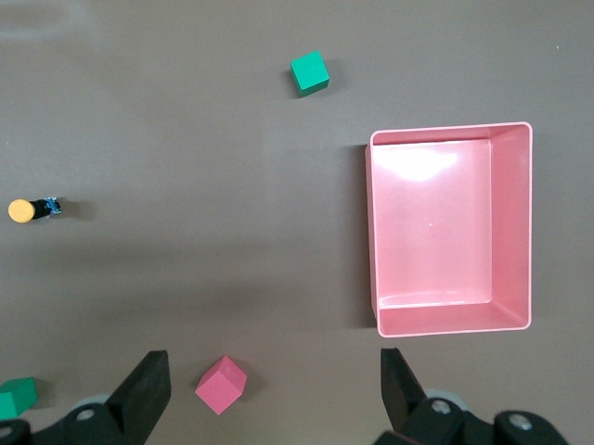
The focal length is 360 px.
<question>Tell me how far into the scene the point at (284, 423) sits, measured from the camera.
Options: 69.1 centimetres | 18.3 centimetres | 44.4 centimetres | 28.5 centimetres</question>
<answer>69.1 centimetres</answer>
<question>how about the point at (530, 18), is it farther than 35 centimetres from the camera
Options: No | Yes</question>
<answer>Yes</answer>
<question>Camera distance of the point at (213, 319)?
Options: 67.1 centimetres | 30.8 centimetres | 14.2 centimetres</question>
<answer>67.1 centimetres</answer>
<question>what depth is the point at (355, 222) at
Options: 153.4 centimetres | 99.7 centimetres | 42.1 centimetres | 64.7 centimetres</question>
<answer>64.7 centimetres</answer>
<question>what is distance of the point at (322, 104) to the camera
Options: 107.5 centimetres | 62.6 centimetres</question>
<answer>62.6 centimetres</answer>
<question>What's the distance between the point at (213, 247) and the point at (530, 18)?
Options: 34.7 centimetres | 17.8 centimetres | 67.7 centimetres | 9.1 centimetres</question>
<answer>67.7 centimetres</answer>
